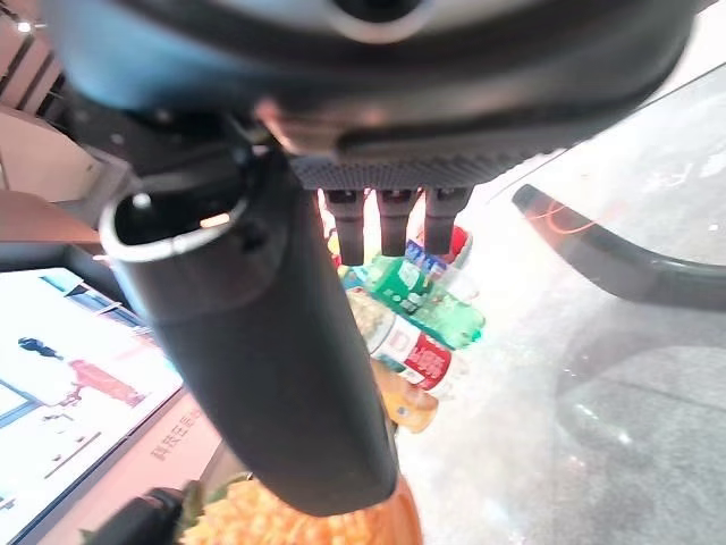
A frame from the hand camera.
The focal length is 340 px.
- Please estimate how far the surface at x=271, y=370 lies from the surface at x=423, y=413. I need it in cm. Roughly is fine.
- Around 37 cm.
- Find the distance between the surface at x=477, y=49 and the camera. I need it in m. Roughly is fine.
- Around 0.04 m.
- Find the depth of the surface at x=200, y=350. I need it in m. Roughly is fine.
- Around 0.05 m.
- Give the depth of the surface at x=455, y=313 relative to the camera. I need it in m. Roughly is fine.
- Around 0.40 m.
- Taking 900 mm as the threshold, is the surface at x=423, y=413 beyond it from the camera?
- Nope.
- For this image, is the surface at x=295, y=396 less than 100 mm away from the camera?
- Yep.
